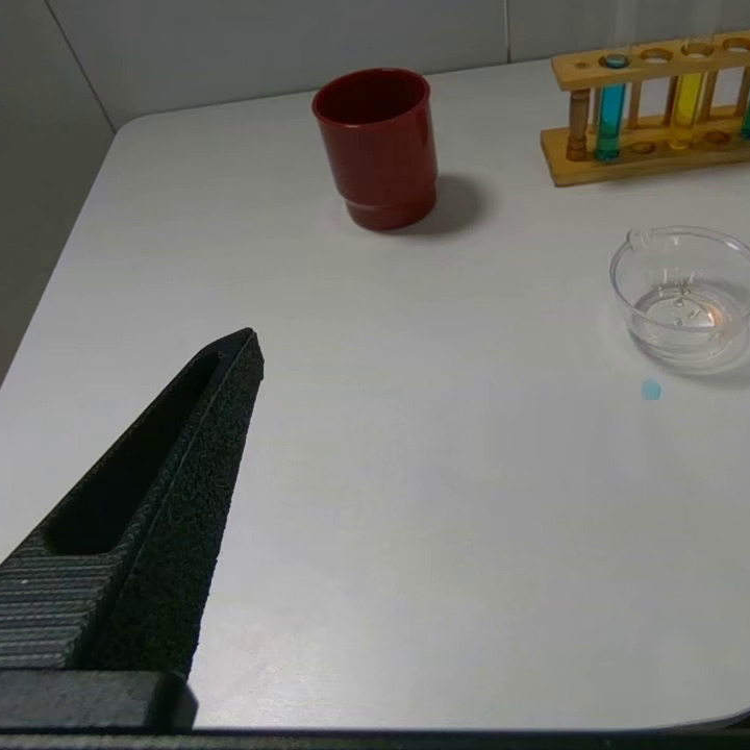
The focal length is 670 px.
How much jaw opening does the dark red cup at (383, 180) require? I'd estimate 7.4 cm.
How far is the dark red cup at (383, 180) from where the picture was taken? Somewhere near 46.7 cm.
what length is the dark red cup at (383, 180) Maybe 11.4 cm.
